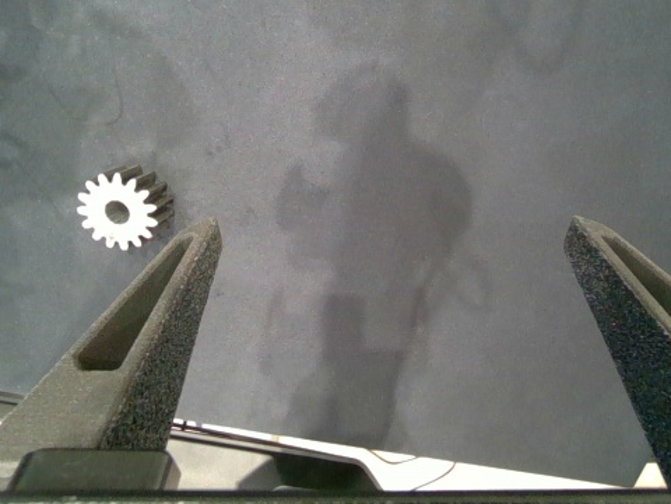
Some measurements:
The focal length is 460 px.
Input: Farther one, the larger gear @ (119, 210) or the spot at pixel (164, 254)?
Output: the larger gear @ (119, 210)
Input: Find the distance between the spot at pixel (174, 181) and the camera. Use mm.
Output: 311 millimeters
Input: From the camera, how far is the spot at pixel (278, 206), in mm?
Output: 314 millimeters
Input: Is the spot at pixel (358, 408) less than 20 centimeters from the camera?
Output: no
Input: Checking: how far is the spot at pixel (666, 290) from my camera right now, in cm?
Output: 9.2 centimeters
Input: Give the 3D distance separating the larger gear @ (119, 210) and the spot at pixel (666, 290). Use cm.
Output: 29.6 centimeters
